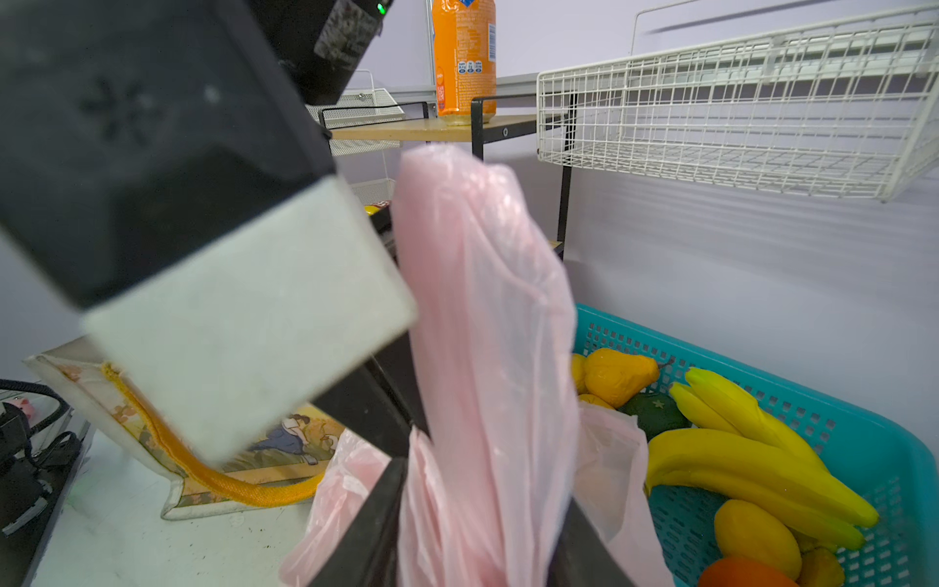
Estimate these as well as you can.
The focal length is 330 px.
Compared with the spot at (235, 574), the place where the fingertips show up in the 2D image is higher.
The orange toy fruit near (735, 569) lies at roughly 0.247 m from the camera.
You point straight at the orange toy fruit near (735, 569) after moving 0.205 m right and 0.202 m down.
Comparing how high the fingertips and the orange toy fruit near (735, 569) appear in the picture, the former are higher.
